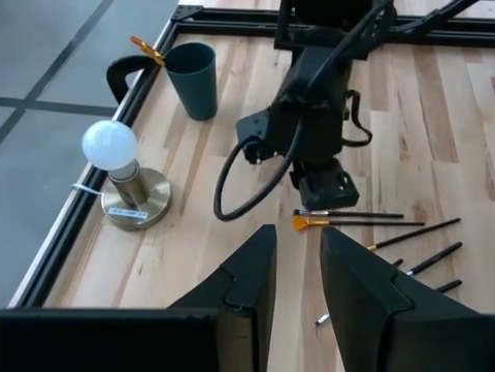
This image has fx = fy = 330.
<question>In which direction and by how much should the end effector translate sideways to align with the white ball lamp? Answer in metres.</question>
<answer>0.190 left</answer>
<question>Where along the depth axis is the white ball lamp, counting from the camera? Answer in metres. Digits only.</question>
<answer>0.452</answer>
